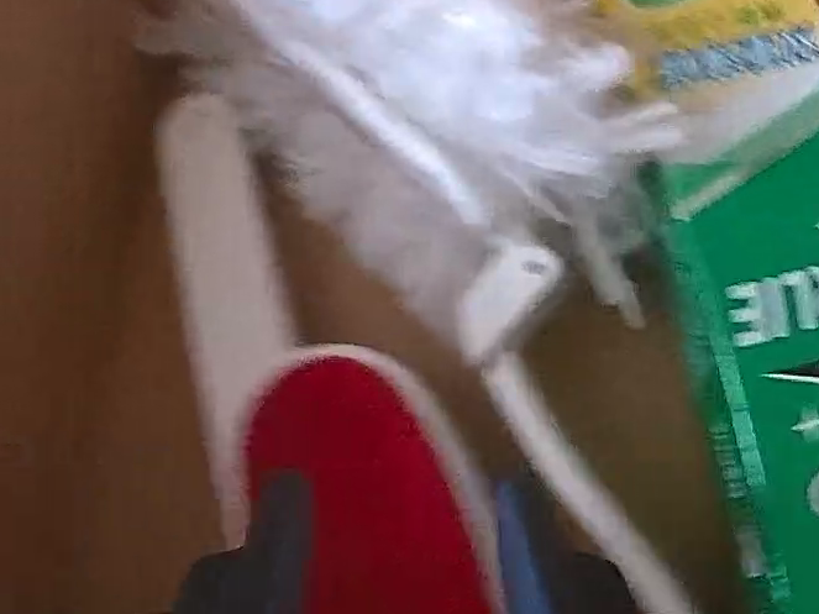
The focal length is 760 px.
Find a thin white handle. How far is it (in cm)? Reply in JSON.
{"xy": [235, 305], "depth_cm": 19.0}
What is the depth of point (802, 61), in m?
0.15
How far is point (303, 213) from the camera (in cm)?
21.5
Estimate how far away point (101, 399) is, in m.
0.20
